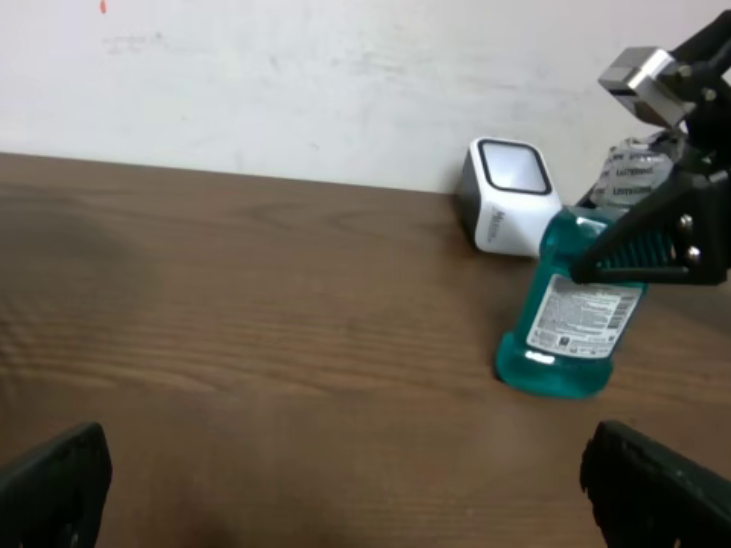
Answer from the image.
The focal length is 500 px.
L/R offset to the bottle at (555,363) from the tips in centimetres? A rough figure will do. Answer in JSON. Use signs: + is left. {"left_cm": -14}
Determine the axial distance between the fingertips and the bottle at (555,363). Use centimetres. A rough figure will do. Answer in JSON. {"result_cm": 21}
